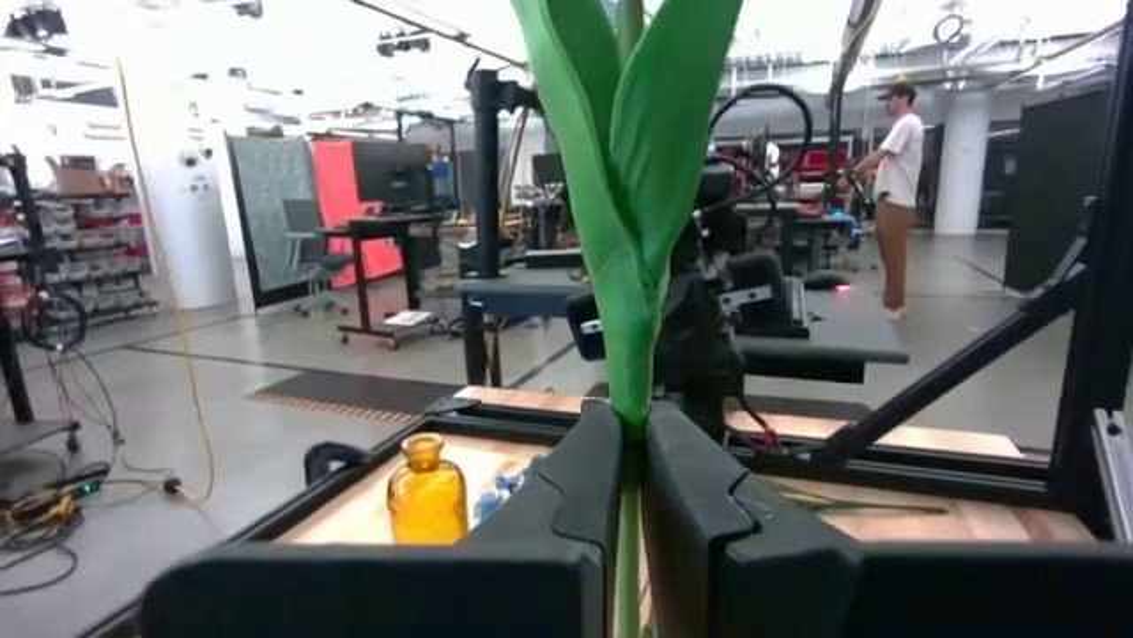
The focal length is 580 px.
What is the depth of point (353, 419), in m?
3.046
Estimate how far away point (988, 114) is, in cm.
488.9
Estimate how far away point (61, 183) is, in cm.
470.7
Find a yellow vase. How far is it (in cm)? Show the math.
Pixel: (427, 495)
Endpoints: (388, 489), (464, 489)
Apparent size = 464 - 388 = 76 px
Actual size: about 6.1 cm
Depth = focal length * actual size / apparent size = 580 * 6.1 / 76 = 46.6 cm
